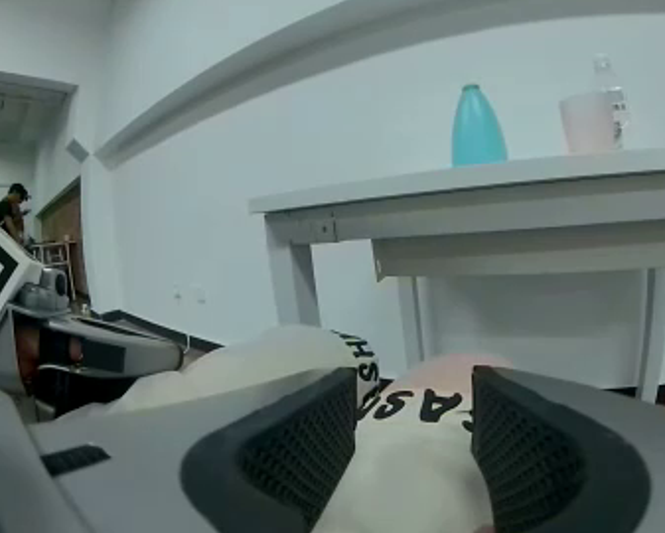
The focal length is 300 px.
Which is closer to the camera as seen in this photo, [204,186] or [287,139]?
[287,139]

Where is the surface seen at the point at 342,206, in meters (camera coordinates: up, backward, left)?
(0.080, -0.400, -0.012)

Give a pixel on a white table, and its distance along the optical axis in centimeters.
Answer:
(537,190), 25.9 centimeters

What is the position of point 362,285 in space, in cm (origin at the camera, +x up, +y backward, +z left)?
(-7.2, -114.4, -10.9)

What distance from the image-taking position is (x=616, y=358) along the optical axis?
2.151 feet

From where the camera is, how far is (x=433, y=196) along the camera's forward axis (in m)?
0.326

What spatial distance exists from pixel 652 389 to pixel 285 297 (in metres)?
1.009

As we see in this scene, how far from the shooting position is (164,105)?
1.683m

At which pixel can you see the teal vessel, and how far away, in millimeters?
[474,123], 344 millimeters

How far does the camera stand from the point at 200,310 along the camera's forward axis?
73.60 inches

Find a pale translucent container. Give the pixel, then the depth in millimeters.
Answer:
[592, 115], 264 millimeters

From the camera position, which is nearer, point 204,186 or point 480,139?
point 480,139

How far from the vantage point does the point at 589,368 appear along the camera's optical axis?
2.347 feet

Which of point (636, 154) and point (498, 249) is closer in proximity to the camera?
point (636, 154)

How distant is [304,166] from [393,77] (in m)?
0.508

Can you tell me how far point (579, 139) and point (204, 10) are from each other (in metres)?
1.916

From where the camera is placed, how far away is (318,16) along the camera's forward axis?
3.034 feet

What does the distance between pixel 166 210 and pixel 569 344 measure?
227.6cm

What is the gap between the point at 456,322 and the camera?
3.128 ft

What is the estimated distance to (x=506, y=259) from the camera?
0.339 metres
